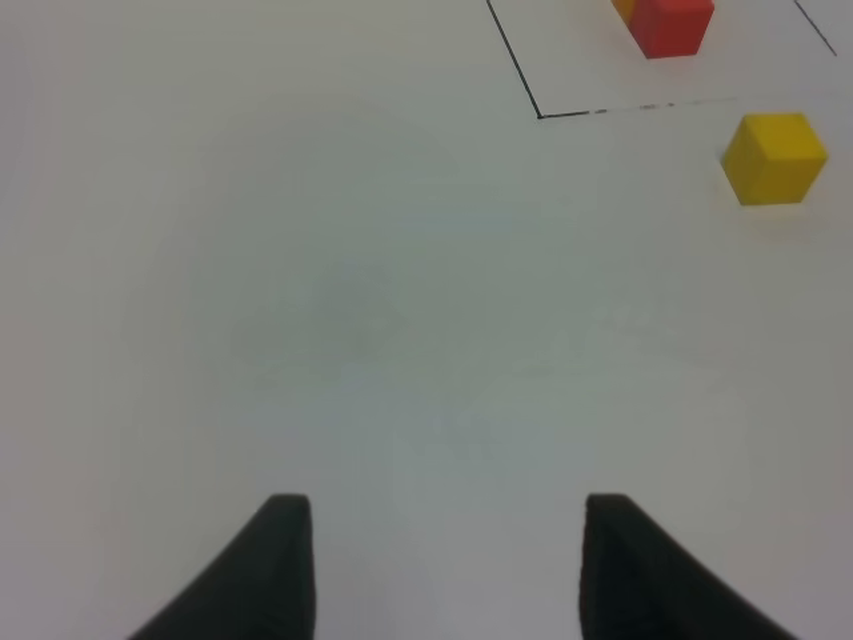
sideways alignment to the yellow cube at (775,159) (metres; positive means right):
0.20
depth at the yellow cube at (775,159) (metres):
0.47
